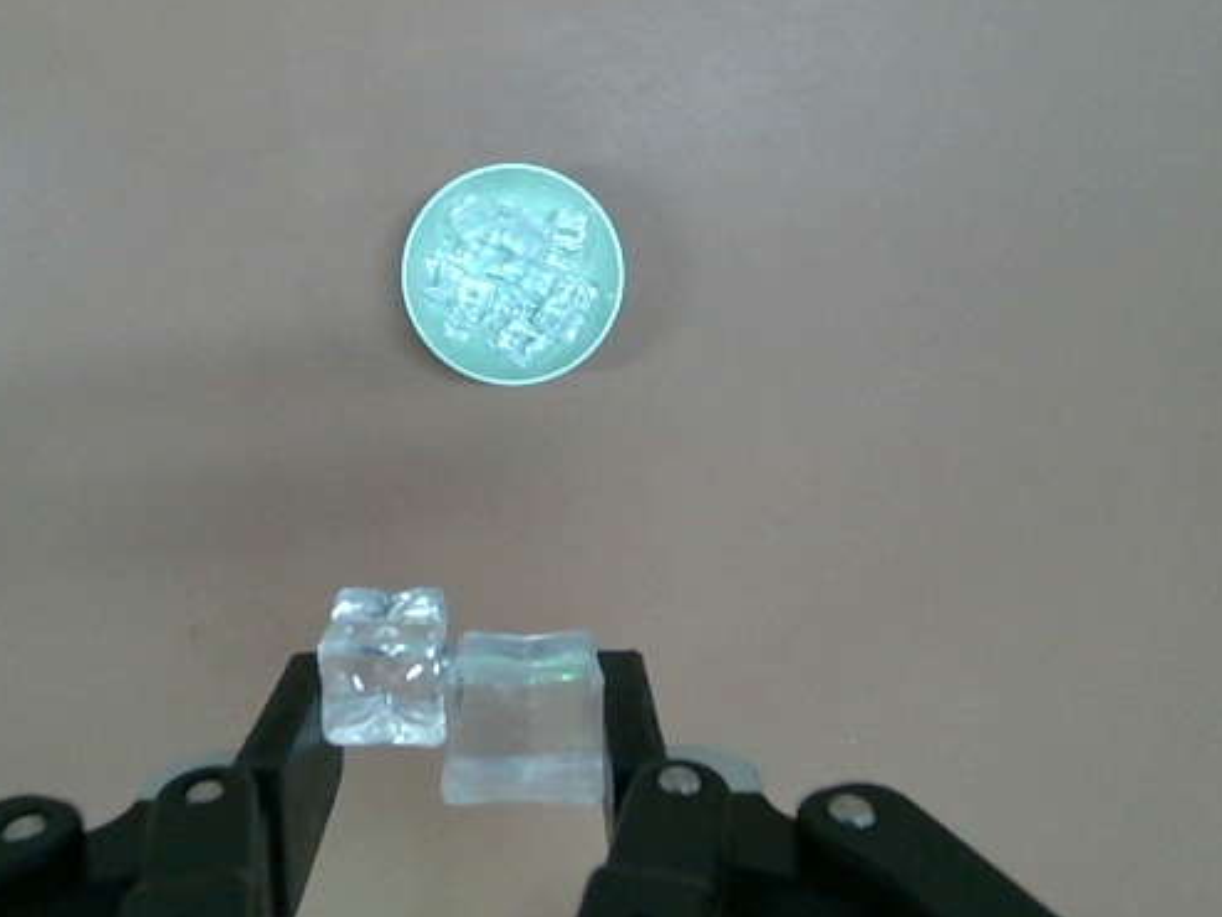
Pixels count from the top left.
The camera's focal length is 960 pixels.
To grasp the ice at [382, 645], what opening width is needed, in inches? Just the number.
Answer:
0.7
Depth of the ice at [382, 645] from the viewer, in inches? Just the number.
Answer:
5.9
